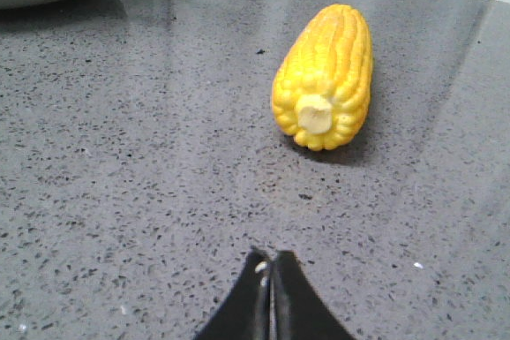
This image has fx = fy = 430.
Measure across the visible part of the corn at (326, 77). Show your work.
Actual span: about 5.2 cm
Edges: (276, 74), (371, 80)
Span in pixels = sqrt((371 - 276)^2 + (80 - 74)^2) = 95 px
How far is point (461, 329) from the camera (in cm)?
16.0
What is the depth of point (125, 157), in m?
0.20
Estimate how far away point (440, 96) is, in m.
0.32
